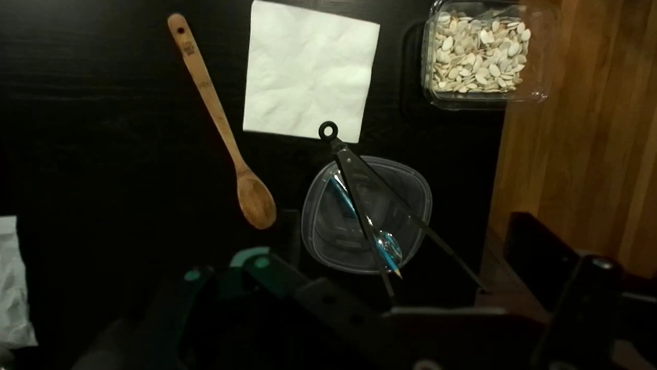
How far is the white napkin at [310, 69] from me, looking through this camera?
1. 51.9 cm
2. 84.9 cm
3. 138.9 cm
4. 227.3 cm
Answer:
1
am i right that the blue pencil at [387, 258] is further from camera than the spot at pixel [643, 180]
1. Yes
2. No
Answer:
2
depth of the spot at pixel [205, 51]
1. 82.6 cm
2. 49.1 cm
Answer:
2
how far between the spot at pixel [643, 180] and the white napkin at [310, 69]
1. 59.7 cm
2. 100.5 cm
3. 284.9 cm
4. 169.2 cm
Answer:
4
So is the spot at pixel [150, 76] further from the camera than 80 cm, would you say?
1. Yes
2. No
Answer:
2
